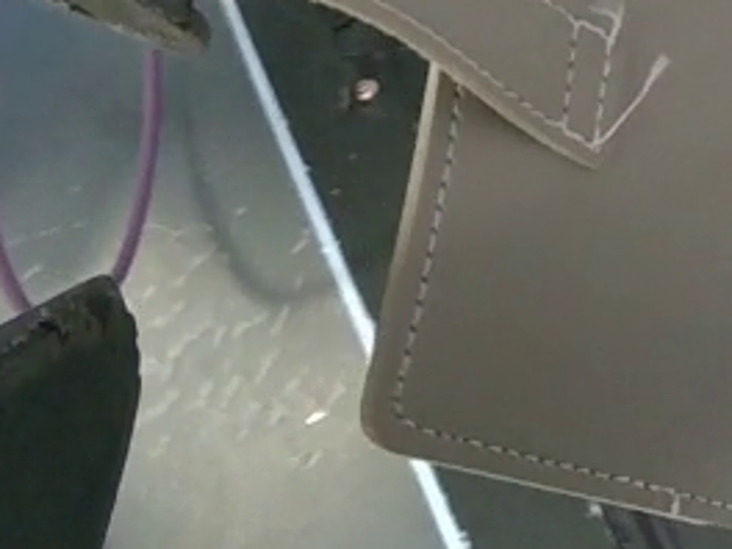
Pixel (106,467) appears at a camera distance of 14 cm.
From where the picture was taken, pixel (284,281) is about 52 cm away.
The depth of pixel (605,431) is 16 cm.
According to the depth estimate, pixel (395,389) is 15 cm from the camera.
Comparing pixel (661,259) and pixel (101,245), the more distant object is pixel (101,245).
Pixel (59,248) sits 61 cm from the camera.
